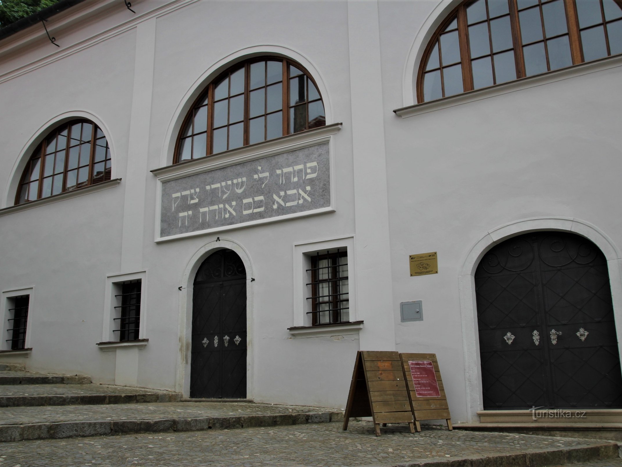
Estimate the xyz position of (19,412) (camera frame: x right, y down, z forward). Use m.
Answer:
(-3.13, 1.92, 6.74)

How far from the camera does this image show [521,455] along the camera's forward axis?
17.5ft

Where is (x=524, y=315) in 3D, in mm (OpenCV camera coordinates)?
(2609, 995, 7751)

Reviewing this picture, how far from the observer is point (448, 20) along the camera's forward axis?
9.01 m

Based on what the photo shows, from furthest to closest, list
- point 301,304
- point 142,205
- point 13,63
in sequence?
point 13,63 → point 142,205 → point 301,304

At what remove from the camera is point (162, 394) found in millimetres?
9649

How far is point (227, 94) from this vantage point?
1098 centimetres

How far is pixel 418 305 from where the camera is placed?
823 centimetres

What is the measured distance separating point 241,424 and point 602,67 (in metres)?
5.96

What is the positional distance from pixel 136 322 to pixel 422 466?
296 inches

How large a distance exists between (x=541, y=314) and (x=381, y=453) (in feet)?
11.0

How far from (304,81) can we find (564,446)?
6.59m

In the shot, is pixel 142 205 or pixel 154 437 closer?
pixel 154 437

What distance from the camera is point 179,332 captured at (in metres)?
10.2

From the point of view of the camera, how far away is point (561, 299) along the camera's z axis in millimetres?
7561

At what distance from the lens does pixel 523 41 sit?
8375mm

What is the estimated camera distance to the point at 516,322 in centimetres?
779

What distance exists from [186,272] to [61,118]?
498cm

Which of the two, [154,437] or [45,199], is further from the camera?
[45,199]

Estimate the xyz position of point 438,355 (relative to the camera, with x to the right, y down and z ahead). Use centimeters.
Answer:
(161, 154, 798)

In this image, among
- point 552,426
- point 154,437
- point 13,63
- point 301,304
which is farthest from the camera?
point 13,63

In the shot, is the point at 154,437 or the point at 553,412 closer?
the point at 154,437

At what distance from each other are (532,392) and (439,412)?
3.91ft
